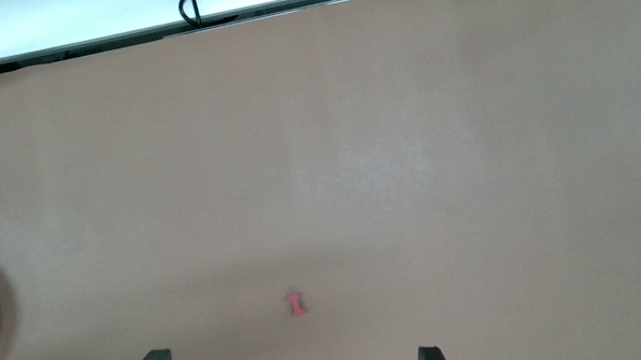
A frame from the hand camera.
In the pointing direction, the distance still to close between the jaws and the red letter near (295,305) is 413 millimetres.
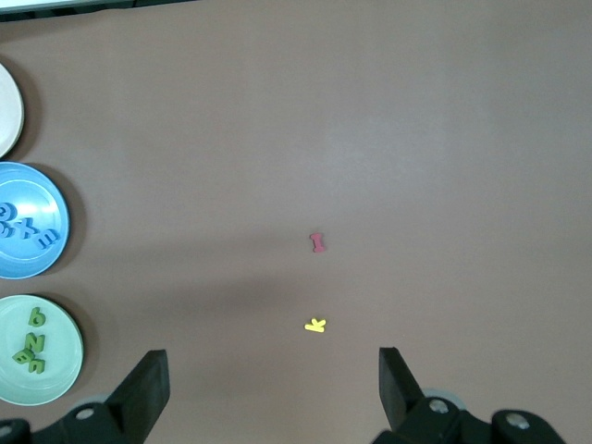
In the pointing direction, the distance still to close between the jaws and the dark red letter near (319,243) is 443 millimetres.
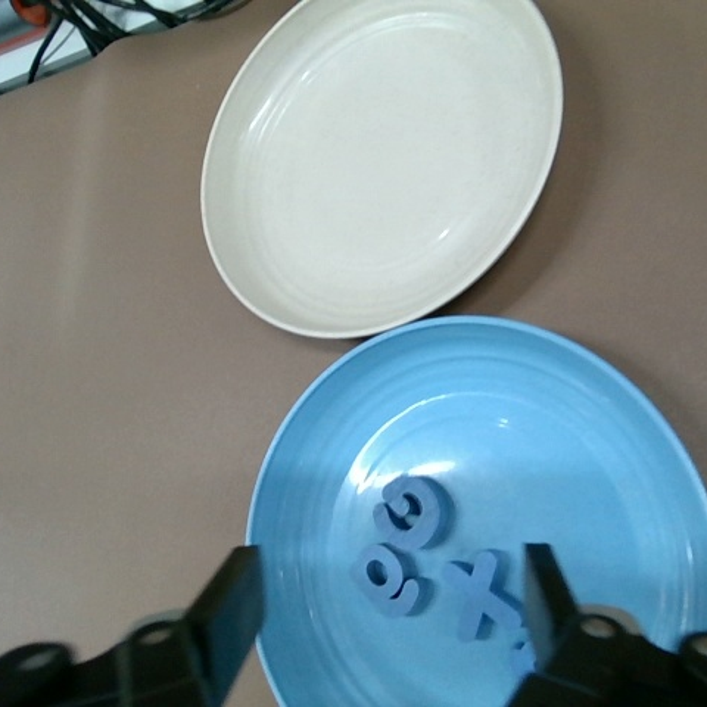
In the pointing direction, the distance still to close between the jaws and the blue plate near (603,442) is 57 millimetres.
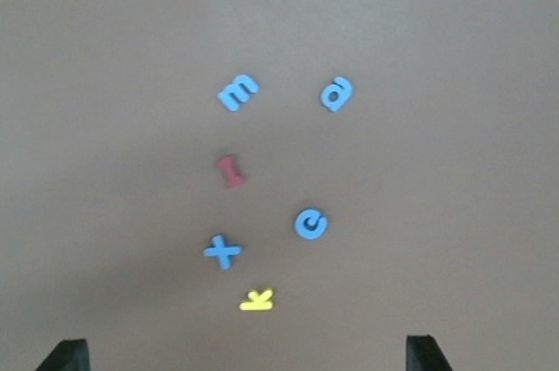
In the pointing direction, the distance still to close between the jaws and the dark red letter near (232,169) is 394 millimetres.
